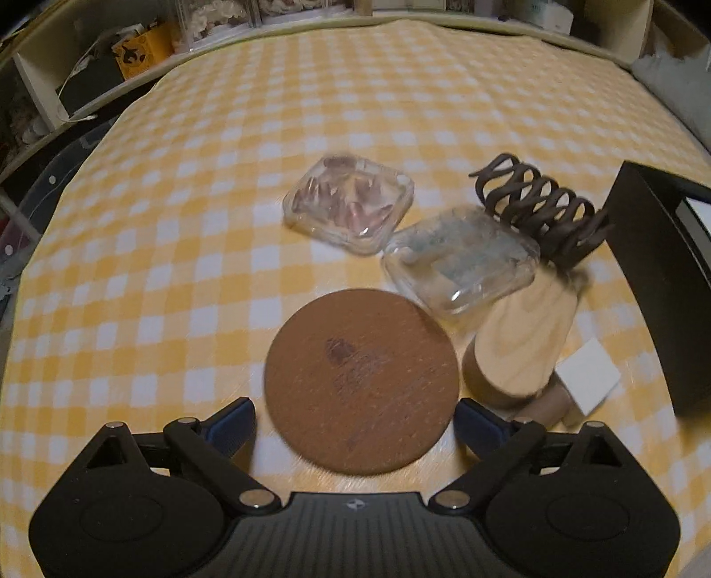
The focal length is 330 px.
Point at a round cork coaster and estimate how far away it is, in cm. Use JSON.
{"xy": [361, 372], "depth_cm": 15.7}
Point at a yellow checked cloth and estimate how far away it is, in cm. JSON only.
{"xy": [164, 278], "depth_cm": 19.3}
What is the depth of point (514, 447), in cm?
7.9
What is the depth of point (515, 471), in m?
0.072
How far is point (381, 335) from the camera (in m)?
0.164
